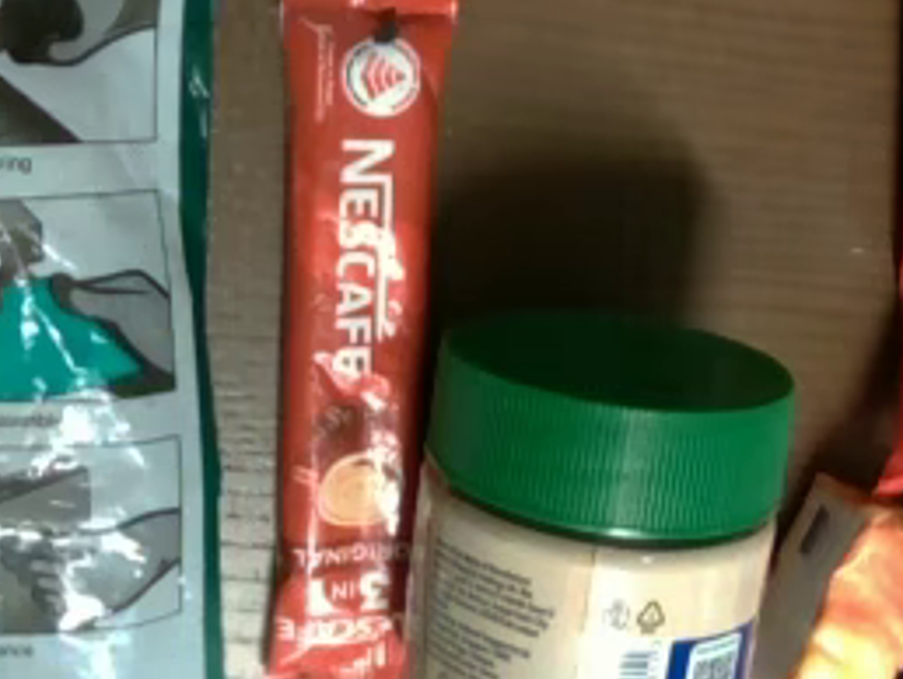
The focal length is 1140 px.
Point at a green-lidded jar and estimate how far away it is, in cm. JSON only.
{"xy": [610, 439], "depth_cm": 18.3}
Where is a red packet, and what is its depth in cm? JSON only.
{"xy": [369, 12], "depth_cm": 21.0}
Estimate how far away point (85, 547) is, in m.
0.218
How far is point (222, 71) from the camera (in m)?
0.215
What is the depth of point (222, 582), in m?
0.240
